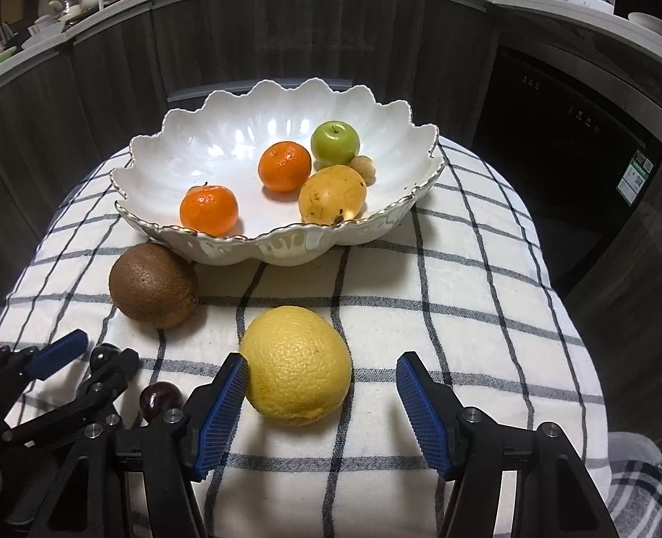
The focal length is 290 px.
Query: Give the 3D distance separating the brown kiwi at (154, 285) and the white scalloped bowl at (222, 115).
Result: A straight line from the brown kiwi at (154, 285) to the white scalloped bowl at (222, 115) would be 0.244 m long.
Query: Which sits closer to the camera, point (159, 85) or the yellow fruit at (332, 195), in this frame?
Result: Comparing how far point (159, 85) and the yellow fruit at (332, 195) are from the camera, the nearer is the yellow fruit at (332, 195).
Query: Could you estimate how far the checked cloth at (459, 296) is from the camera?
Result: The checked cloth at (459, 296) appears at a camera distance of 0.202 m.
Query: How far apart, point to point, are the yellow lemon at (296, 364) and the green apple at (335, 141)?
Result: Going straight from the yellow lemon at (296, 364) to the green apple at (335, 141) covers 0.207 m.
Query: What is the distance between the camera and the brown kiwi at (154, 285)?
Result: The brown kiwi at (154, 285) has a depth from the camera of 0.148 m.
Query: If I'm looking through this camera, how far away is the white scalloped bowl at (222, 115)?
Result: In this image, the depth of the white scalloped bowl at (222, 115) is roughly 0.297 m.
Query: Let me know the depth of the green apple at (335, 141).
Result: In camera coordinates, the green apple at (335, 141) has a depth of 0.250 m.
Query: How far does the camera sit from the yellow lemon at (296, 364)?
Result: Seen from the camera, the yellow lemon at (296, 364) lies at a depth of 0.116 m.
